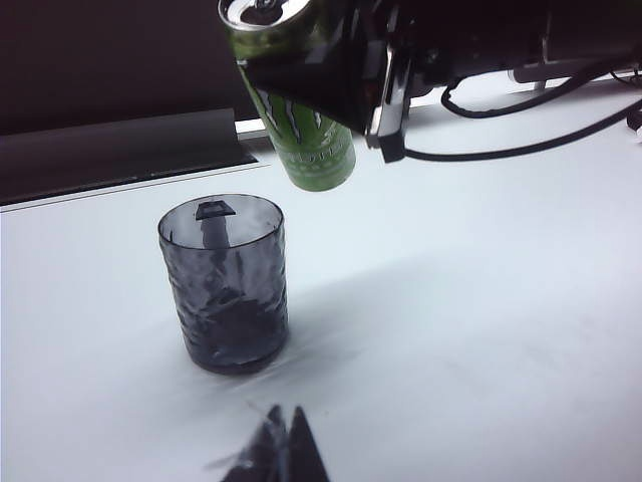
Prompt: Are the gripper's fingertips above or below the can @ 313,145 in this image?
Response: below

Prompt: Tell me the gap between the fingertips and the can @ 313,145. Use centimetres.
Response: 22.6

